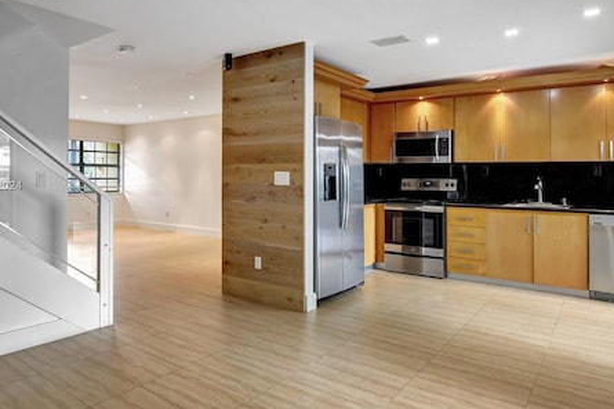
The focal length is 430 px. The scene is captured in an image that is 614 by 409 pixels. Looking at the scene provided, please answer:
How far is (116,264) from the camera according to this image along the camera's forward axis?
6.34m

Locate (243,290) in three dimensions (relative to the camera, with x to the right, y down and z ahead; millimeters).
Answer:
(-684, 914, 4606)

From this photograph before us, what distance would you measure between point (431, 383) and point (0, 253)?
3071 mm

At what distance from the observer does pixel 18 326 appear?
3.19 m

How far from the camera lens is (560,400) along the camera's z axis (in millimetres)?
2690

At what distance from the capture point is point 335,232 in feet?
15.3

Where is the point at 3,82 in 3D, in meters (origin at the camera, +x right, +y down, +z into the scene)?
(-2.77, -1.11, 3.75)

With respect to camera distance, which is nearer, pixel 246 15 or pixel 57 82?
pixel 246 15

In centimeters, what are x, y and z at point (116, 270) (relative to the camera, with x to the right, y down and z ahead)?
(-269, 92, 598)

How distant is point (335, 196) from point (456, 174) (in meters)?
2.30

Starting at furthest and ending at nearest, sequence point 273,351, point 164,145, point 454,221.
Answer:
point 164,145
point 454,221
point 273,351

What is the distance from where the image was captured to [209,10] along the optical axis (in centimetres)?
323

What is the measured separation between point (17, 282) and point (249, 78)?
2794mm

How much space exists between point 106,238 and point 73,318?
2.27ft

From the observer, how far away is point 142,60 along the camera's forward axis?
467cm

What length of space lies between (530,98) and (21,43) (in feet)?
18.2

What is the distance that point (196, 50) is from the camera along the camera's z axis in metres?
4.30

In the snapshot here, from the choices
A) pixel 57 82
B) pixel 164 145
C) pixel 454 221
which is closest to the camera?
pixel 57 82

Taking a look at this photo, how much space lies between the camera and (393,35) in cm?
384

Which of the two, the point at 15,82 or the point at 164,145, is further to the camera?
the point at 164,145

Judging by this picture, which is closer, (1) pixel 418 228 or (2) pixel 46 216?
(2) pixel 46 216

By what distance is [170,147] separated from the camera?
9940 mm

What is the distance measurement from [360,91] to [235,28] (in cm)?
246
